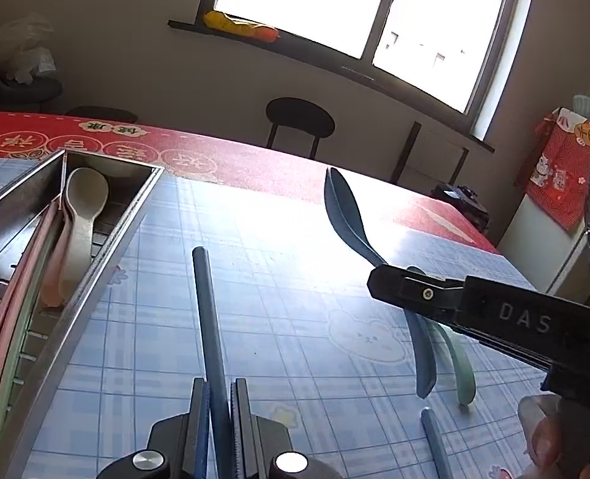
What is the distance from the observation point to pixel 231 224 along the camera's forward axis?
344mm

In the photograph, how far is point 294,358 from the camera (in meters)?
0.221

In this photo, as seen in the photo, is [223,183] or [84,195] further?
[223,183]

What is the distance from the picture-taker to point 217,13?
1.095m

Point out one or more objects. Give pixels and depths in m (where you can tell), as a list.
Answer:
- worktop [282,313]: 0.256 m
- counter [282,264]: 0.312 m
- blue chopstick [212,325]
- white spoon [84,209]

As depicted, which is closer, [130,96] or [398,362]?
[398,362]

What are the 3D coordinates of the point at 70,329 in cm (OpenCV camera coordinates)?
(-8.8, 3.4, 12.6)

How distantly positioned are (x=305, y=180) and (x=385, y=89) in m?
1.084

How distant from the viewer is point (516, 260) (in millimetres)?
1747

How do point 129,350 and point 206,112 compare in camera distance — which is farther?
point 206,112

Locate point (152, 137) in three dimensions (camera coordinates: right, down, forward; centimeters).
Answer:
(-19.6, -15.0, 49.8)

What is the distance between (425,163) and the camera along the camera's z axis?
1.659m

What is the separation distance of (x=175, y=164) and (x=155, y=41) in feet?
2.932

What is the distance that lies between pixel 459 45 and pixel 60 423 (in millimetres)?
2028

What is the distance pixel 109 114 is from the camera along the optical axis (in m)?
1.037

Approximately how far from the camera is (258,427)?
90mm

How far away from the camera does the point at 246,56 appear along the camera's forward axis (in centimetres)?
118.9

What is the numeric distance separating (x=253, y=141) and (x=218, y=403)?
130.8cm
